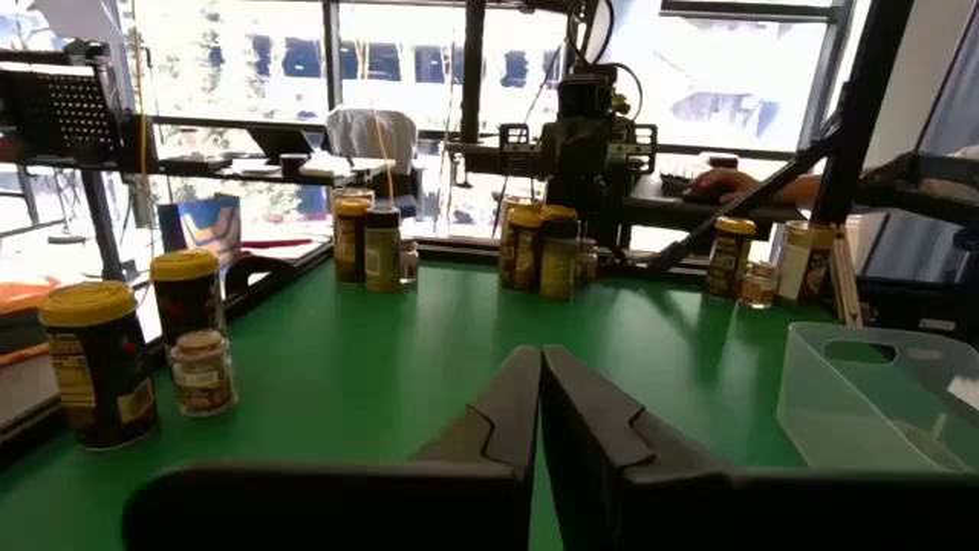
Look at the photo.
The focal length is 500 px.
If someone said the camera shows the yellow-lidded spice jar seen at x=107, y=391 on the gripper's left, would you agree or disagree? agree
To drag the yellow-lidded spice jar toward the middle of the image, which side of it do you hold, left or right? right
Where would the yellow lid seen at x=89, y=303 land, bottom or top, once the image is given a quarter-turn counterclockwise? bottom
Does dragging the yellow lid leftward take it away from the middle of the image? yes
